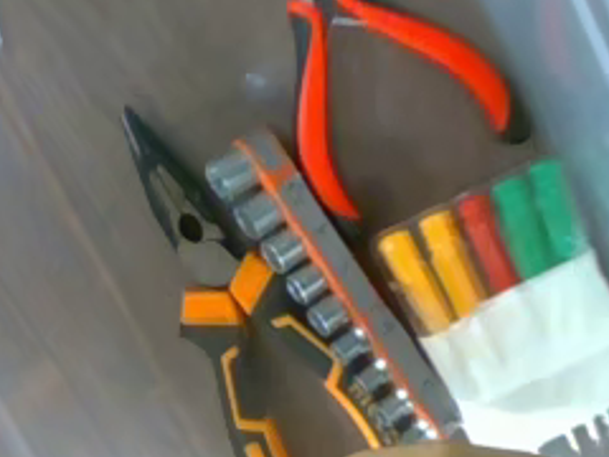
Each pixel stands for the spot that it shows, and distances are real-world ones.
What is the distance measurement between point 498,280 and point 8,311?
17.0 centimetres

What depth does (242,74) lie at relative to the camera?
0.955 feet

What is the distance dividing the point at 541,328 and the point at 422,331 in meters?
0.040

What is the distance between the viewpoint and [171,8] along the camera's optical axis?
0.290 meters

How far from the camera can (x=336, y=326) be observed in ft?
0.903

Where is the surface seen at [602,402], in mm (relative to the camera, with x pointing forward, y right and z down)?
(269, 101, 59)

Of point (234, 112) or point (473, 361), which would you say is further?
point (234, 112)

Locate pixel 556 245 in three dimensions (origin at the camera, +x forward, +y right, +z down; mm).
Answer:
(271, 86, 6)

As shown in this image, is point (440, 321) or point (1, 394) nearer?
point (440, 321)

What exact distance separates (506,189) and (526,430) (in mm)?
82

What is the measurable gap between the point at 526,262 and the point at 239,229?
0.098 metres

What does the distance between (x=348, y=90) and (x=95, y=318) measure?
12.0 cm

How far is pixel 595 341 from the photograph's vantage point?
10.42 inches

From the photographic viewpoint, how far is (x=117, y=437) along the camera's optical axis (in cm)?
31.1

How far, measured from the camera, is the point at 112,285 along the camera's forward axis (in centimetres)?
30.4

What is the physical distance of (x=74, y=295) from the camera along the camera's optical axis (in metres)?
0.305

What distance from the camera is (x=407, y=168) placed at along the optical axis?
29.2 cm

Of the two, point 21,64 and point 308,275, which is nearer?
point 308,275

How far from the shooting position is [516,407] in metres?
0.270

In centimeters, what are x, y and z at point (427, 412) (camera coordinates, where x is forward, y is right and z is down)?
(27.4, 4.2, 6.1)

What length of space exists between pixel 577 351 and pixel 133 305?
155 millimetres
